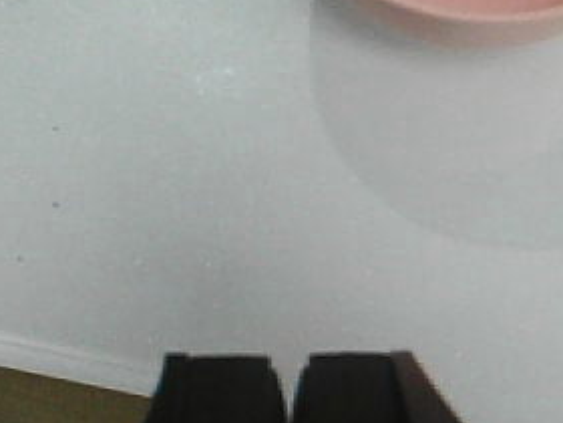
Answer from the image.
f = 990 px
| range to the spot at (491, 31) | 27.4 centimeters |
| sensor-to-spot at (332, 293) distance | 31.1 centimeters |
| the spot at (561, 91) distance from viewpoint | 32.9 centimeters |
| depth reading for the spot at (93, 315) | 31.3 centimeters |
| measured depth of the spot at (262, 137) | 33.0 centimeters |
